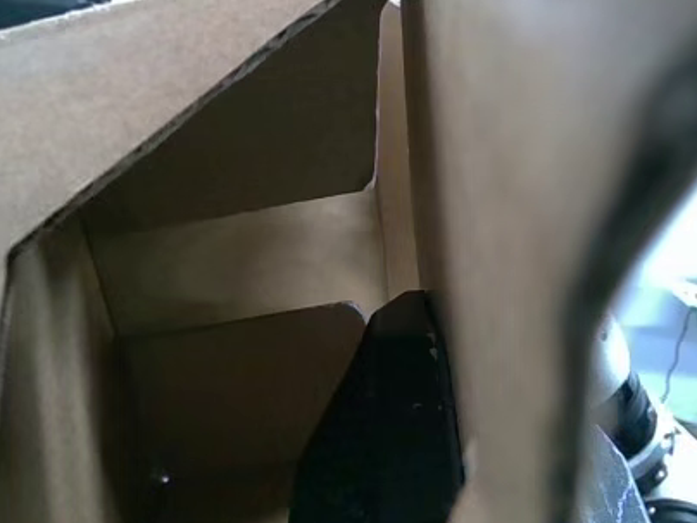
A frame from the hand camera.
(1) how far between the spot at (414, 418) and the spot at (532, 30)
A. 2 inches
B. 4 inches
C. 7 inches
Solution: A
(2) Distance of the spot at (147, 135) from the lens?
A. 4 inches
B. 2 inches
C. 8 inches
Solution: B
(3) In this picture, how far from the camera is the spot at (414, 418)?
A. 2 inches
B. 3 inches
Solution: B
(4) Guess how far the spot at (547, 478) is from the lens.
A. 11 inches
B. 3 inches
C. 1 inch
D. 6 inches
Solution: B
(5) how far away is the spot at (559, 114) from the camera in this shot
A. 3 inches
B. 2 inches
C. 4 inches
Solution: A
(6) Can you tell how far the spot at (559, 85) is from the camera?
A. 3 inches
B. 6 inches
Solution: A
